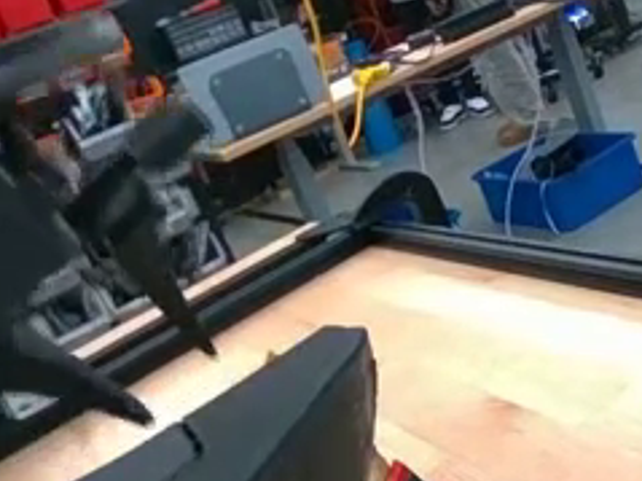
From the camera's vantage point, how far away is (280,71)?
8.093ft

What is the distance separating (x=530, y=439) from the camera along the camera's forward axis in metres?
0.447

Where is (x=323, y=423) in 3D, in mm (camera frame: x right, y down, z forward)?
(1, 17, 83)

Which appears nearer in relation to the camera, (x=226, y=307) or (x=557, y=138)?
(x=226, y=307)

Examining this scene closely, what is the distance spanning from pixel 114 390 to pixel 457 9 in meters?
2.655

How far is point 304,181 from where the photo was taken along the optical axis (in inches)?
111.71

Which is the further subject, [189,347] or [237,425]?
[189,347]

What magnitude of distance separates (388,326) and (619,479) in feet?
0.956

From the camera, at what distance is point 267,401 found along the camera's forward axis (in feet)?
0.268

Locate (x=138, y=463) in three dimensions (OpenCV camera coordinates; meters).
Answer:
(-0.014, 0.017, 0.072)

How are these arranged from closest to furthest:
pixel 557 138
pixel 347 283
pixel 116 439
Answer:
1. pixel 116 439
2. pixel 347 283
3. pixel 557 138

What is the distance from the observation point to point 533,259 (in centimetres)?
62.8

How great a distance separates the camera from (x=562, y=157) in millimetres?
3137

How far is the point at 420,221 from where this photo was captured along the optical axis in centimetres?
86.6

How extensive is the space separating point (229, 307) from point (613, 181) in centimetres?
238.3

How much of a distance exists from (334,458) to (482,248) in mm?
615

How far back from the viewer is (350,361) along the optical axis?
90mm

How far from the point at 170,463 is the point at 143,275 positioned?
0.334m

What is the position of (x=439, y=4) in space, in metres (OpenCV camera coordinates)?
(0.395, -0.786, 2.862)

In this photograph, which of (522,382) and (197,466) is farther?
(522,382)

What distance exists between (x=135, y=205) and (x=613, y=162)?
9.037ft

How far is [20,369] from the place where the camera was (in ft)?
1.244

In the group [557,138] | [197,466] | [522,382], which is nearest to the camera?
[197,466]
